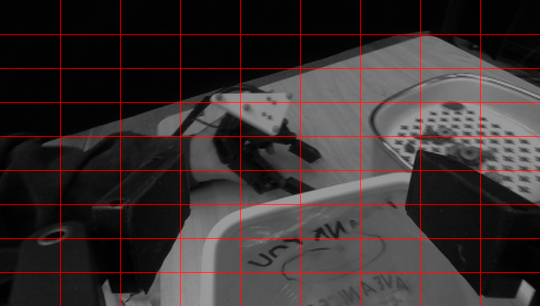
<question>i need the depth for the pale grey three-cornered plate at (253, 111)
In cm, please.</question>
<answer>27.1</answer>
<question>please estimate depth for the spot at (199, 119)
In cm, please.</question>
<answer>51.6</answer>
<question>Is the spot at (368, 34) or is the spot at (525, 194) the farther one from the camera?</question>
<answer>spot at (368, 34)</answer>
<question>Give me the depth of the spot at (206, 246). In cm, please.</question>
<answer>18.4</answer>
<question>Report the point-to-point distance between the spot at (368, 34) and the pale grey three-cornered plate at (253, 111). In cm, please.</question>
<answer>138.5</answer>
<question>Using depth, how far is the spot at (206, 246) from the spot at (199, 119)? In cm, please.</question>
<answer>36.5</answer>
